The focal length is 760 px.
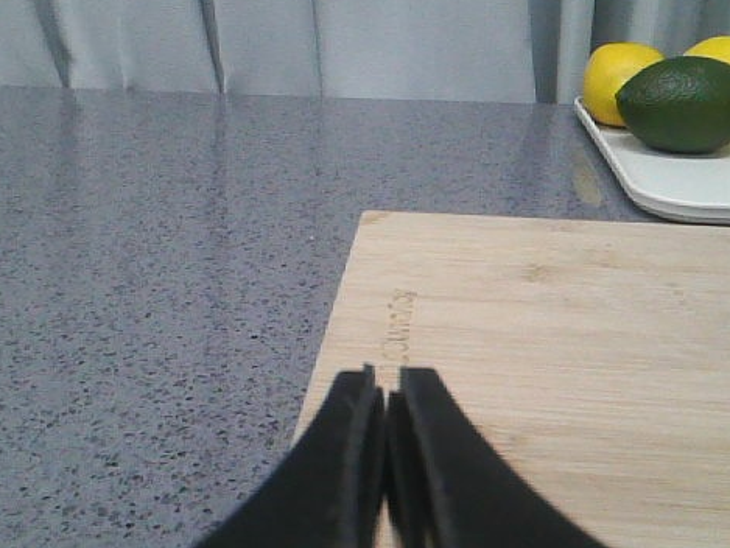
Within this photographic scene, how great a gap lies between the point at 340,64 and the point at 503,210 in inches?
11.46

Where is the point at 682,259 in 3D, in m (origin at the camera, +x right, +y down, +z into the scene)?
(0.141, -0.007, 0.336)

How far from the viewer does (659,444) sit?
0.730 feet

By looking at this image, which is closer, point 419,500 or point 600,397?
point 419,500

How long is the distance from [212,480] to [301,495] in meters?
0.157

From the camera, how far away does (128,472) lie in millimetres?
232

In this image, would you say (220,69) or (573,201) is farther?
(220,69)

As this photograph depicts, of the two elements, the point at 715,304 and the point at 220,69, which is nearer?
the point at 715,304

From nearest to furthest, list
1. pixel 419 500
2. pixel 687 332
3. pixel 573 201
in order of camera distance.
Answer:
1. pixel 419 500
2. pixel 687 332
3. pixel 573 201

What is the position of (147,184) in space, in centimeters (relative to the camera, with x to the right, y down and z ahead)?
(-13.1, -5.4, 46.4)

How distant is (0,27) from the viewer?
0.659m

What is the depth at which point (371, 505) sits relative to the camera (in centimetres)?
9.6

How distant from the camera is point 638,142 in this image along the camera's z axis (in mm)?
545

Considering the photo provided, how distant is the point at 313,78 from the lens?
0.664 m

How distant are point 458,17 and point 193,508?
51.9cm

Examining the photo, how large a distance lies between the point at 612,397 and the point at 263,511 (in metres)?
0.187

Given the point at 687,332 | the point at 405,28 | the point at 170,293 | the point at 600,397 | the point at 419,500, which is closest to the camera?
the point at 419,500

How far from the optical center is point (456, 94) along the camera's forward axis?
0.666 metres

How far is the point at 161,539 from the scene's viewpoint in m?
0.208

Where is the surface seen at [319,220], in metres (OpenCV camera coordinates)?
(-0.025, -0.029, 0.414)

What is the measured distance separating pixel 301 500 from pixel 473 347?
192mm

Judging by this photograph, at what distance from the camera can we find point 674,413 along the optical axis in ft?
0.773

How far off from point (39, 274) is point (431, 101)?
15.92 inches
